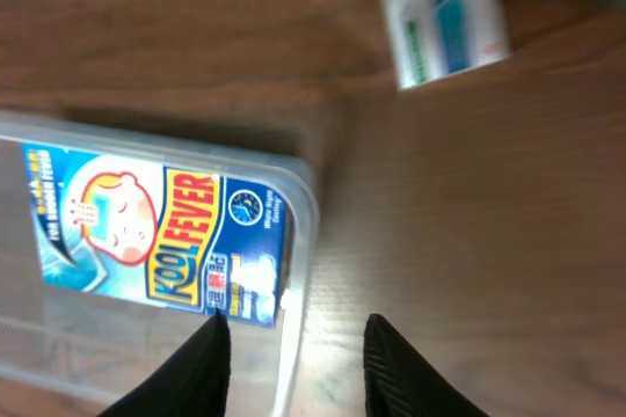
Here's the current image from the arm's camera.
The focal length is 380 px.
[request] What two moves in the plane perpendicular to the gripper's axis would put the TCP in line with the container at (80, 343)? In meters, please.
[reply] left by 0.186 m and down by 0.167 m
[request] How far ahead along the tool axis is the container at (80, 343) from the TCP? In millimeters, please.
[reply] 168 mm
